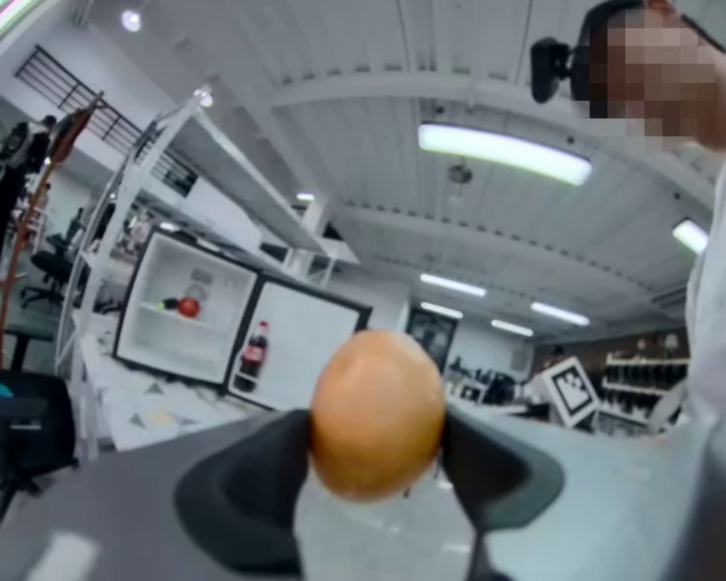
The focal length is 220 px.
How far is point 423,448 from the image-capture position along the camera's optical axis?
72 mm

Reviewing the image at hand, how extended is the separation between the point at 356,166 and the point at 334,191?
619 millimetres

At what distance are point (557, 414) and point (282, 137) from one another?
2.545 meters

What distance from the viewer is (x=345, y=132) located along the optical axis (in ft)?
6.360

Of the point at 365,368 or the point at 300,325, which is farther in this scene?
the point at 300,325

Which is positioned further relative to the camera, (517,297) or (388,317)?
(388,317)

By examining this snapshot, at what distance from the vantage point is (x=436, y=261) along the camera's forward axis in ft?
13.529

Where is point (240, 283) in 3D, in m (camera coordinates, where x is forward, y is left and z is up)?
(0.905, 0.529, 0.032)

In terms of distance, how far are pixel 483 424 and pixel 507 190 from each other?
2493mm

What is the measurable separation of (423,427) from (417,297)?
5.573 m

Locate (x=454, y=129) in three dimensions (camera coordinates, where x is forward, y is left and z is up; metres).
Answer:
(1.196, -0.570, 1.036)

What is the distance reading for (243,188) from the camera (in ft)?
4.812

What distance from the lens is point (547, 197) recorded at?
1692mm

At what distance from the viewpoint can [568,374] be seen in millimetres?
182

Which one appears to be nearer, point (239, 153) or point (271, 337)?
point (271, 337)

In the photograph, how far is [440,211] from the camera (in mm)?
2655

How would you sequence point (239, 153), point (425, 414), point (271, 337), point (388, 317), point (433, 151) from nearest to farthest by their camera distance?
1. point (425, 414)
2. point (271, 337)
3. point (239, 153)
4. point (433, 151)
5. point (388, 317)

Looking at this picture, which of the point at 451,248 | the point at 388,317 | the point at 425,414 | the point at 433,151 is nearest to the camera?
the point at 425,414

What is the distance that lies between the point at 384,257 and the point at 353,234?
39.84 inches

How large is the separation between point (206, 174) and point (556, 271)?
429.0cm

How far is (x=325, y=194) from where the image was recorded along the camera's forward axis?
9.077 feet

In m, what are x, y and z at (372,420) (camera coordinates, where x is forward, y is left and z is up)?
(0.070, -0.003, -0.044)

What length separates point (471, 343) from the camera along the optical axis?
5.048 metres
